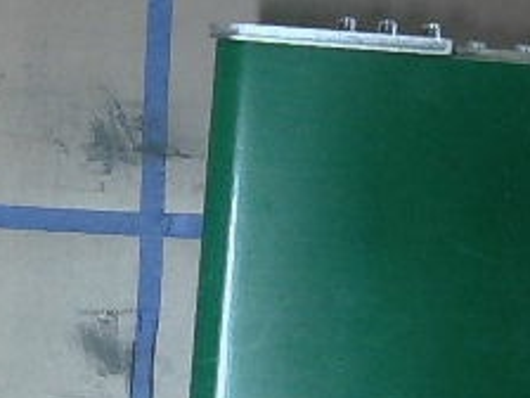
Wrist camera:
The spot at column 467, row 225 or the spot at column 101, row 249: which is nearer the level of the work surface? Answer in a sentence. It's the spot at column 101, row 249.
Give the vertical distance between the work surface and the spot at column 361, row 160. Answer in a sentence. It's 71 mm up.
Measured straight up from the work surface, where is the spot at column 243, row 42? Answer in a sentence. Its height is 71 mm.
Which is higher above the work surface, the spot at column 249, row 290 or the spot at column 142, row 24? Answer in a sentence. The spot at column 249, row 290 is higher.
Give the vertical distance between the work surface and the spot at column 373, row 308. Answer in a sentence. It's 72 mm up.
